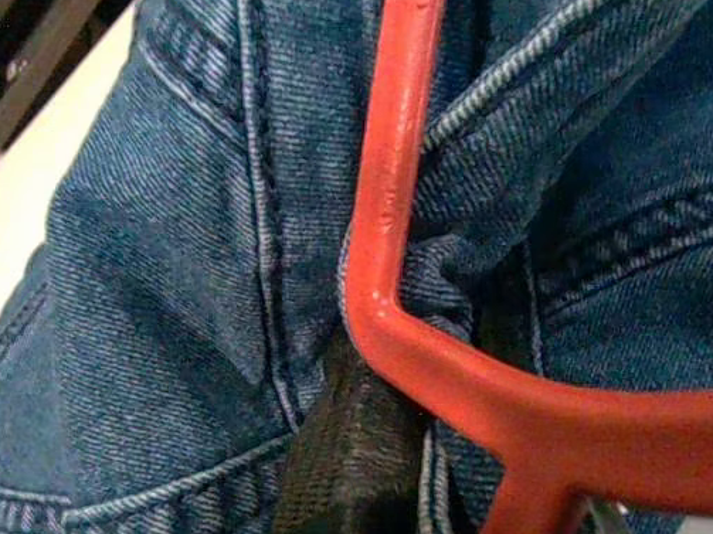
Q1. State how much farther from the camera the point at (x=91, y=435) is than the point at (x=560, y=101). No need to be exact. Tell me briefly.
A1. The point at (x=91, y=435) is more remote from the camera than the point at (x=560, y=101) by 21mm.

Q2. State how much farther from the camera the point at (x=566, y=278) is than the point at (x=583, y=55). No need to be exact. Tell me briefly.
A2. The point at (x=566, y=278) is more remote from the camera than the point at (x=583, y=55) by 29mm.

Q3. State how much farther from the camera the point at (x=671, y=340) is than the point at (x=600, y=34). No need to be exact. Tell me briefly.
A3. The point at (x=671, y=340) is more remote from the camera than the point at (x=600, y=34) by 26mm.

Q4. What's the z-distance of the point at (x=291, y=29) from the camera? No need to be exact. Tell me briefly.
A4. The point at (x=291, y=29) appears at a camera distance of 76mm.

